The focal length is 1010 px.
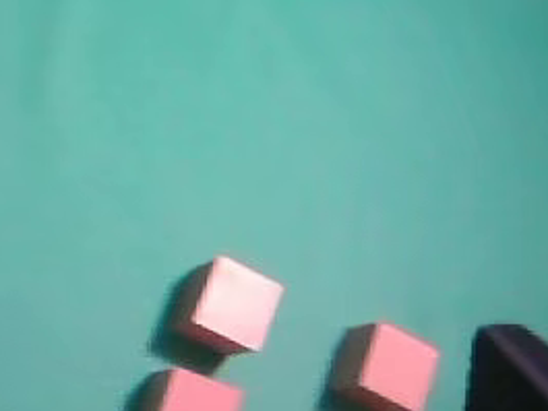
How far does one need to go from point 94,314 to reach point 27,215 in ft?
0.163

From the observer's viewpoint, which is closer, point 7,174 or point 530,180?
point 7,174

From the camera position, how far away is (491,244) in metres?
0.523

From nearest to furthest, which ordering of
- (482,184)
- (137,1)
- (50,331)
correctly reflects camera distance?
1. (50,331)
2. (137,1)
3. (482,184)

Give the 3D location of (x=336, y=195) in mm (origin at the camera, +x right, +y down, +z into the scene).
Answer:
(29, -5, 489)

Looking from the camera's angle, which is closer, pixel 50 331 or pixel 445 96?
pixel 50 331

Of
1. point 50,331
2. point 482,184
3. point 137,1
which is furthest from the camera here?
point 482,184

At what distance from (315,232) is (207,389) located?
0.339 feet

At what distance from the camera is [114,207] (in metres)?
0.438

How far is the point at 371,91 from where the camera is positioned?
1.682ft

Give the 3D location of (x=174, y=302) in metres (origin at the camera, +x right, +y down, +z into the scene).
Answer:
(-0.043, 0.042, 0.441)

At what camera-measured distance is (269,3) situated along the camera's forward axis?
49.9 cm

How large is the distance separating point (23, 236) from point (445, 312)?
0.206 metres

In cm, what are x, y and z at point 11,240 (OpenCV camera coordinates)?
(-10.8, 1.5, 41.4)

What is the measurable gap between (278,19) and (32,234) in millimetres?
167

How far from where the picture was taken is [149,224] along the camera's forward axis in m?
0.444

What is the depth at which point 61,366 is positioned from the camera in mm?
414

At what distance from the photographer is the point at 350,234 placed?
1.601ft

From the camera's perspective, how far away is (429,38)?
0.537 metres

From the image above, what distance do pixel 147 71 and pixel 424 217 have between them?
15.4cm

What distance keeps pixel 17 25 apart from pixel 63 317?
12.9 centimetres

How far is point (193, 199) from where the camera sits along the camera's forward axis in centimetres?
45.5

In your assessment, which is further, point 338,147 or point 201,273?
point 338,147
